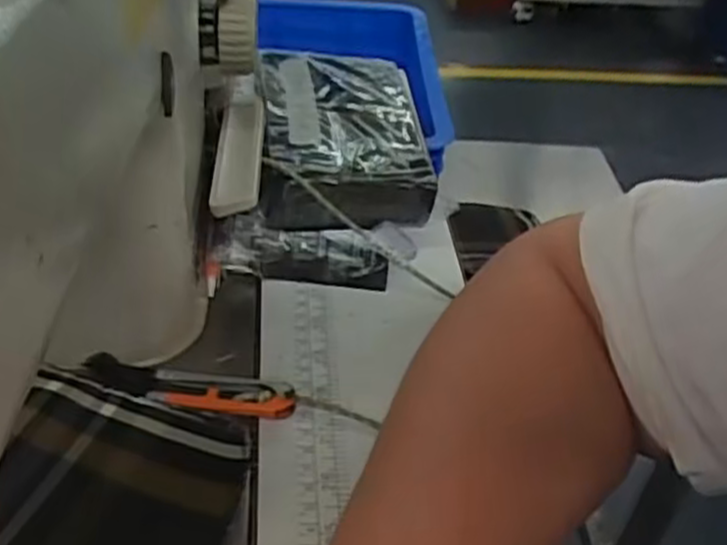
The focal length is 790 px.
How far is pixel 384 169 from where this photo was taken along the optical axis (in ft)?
1.387

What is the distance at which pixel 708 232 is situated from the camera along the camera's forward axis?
29.8 centimetres

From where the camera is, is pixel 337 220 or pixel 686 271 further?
pixel 337 220

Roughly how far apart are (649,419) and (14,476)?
0.261 metres

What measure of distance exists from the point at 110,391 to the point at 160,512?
6.6 centimetres

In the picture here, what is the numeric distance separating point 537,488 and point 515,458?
1.6 cm

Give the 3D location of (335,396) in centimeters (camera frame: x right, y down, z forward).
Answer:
(-1.4, 5.9, 37.6)

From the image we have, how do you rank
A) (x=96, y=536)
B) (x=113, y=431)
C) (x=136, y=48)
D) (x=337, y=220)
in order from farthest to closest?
(x=337, y=220) > (x=113, y=431) > (x=96, y=536) > (x=136, y=48)

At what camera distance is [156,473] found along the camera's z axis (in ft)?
1.086

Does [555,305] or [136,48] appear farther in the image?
[555,305]

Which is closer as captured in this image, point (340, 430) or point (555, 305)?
point (555, 305)

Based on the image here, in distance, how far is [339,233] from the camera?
0.428 m

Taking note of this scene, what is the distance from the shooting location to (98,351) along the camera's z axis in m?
0.375

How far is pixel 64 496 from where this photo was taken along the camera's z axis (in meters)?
0.321

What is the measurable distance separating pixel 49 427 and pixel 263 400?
0.094 m

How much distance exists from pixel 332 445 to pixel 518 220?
537 millimetres

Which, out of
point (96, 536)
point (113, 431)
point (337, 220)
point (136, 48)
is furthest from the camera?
point (337, 220)

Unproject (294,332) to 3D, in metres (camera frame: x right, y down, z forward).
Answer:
(-0.036, 0.032, 0.411)

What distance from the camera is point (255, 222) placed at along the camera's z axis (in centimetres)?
42.0

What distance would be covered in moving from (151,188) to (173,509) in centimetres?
13.4

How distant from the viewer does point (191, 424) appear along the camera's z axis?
0.347m

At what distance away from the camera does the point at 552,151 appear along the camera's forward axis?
116.4 centimetres

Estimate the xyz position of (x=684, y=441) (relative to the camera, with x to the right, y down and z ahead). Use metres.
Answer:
(0.124, 0.065, 0.308)
